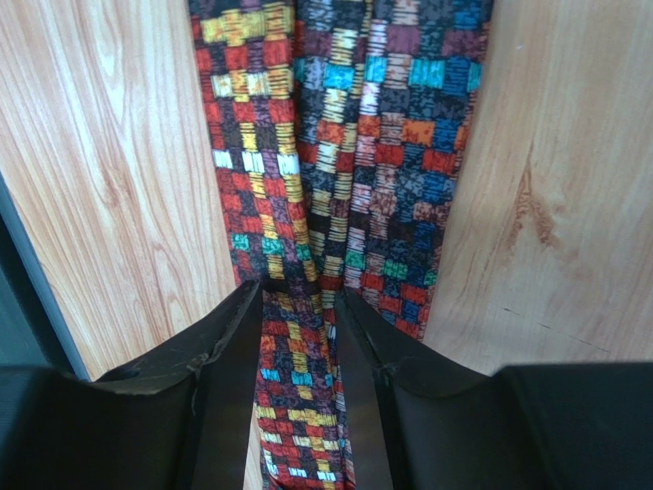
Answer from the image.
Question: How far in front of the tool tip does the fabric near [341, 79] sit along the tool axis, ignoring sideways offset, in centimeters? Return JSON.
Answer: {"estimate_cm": 2.3}

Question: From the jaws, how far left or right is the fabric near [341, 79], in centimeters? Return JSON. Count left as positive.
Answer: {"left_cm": -1.1}

